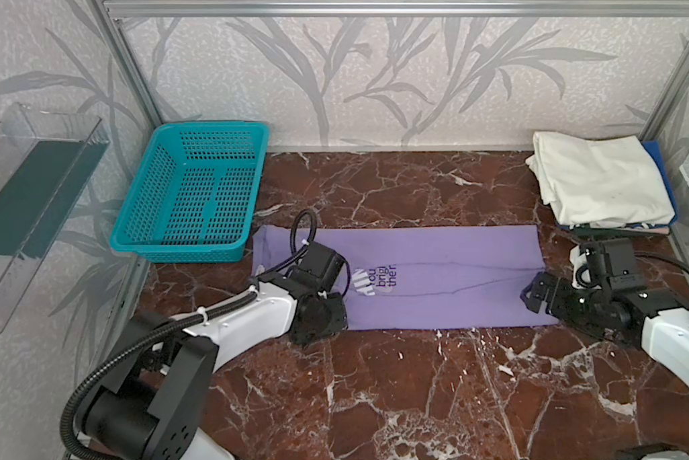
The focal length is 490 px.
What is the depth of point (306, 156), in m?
1.240
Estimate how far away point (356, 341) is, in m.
0.924
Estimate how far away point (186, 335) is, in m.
0.493
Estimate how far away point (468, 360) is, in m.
0.897
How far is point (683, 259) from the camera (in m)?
1.094
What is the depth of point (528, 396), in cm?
86.2
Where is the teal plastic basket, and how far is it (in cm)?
(195, 197), 114.3 cm
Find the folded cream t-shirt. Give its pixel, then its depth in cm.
(612, 181), 106.1 cm
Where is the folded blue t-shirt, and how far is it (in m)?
(653, 146), 1.212 m
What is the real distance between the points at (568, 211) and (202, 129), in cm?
84.1
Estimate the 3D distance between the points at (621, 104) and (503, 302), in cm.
58.2
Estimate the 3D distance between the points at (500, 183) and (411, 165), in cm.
21.8
